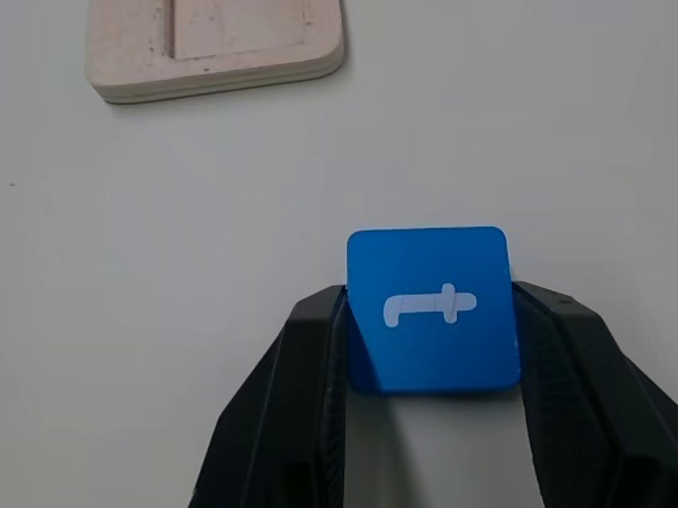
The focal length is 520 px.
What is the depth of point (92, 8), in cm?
11.6
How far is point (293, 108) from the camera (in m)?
0.12
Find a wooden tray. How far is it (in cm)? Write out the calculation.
Pixel: (176, 30)
Edge pixels: (89, 20), (340, 20)
Apparent size = 340 - 89 = 251 px
Physical size ≈ 5.7 cm
Distance from the camera = focal length · physical size / apparent size = 520 · 5.7 / 251 = 11.8 cm
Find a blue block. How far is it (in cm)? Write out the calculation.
Pixel: (431, 301)
Edge pixels: (430, 230), (435, 392)
Apparent size = √((435 - 430)² + (392 - 230)²) = 162 px
Physical size ≈ 2.9 cm
Distance from the camera = focal length · physical size / apparent size = 520 · 2.9 / 162 = 9.3 cm
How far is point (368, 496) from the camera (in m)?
0.09
